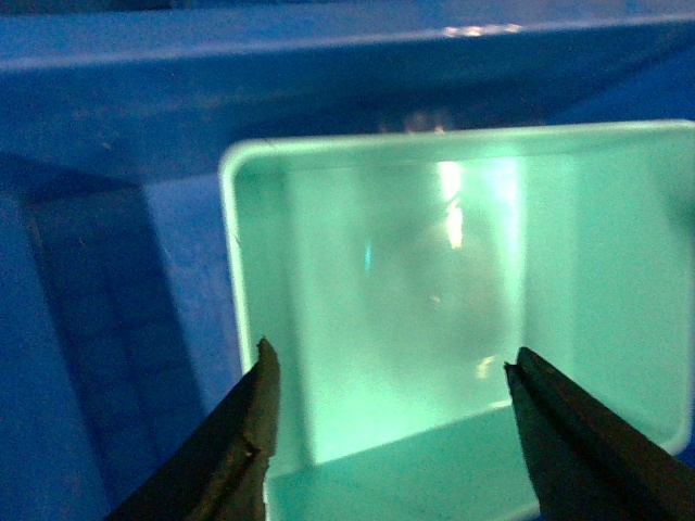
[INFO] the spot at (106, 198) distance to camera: 27.1 cm.
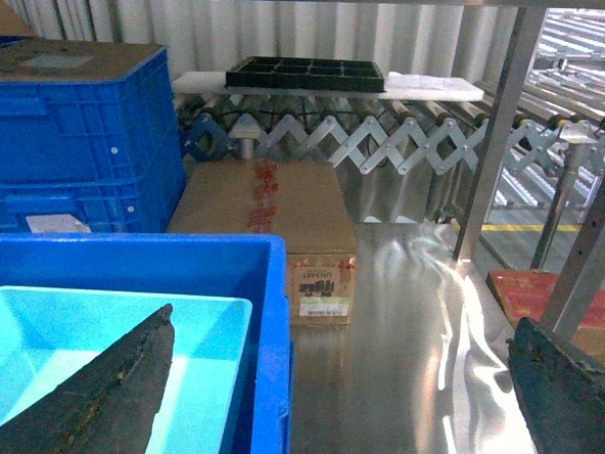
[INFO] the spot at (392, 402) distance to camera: 70.6 cm.
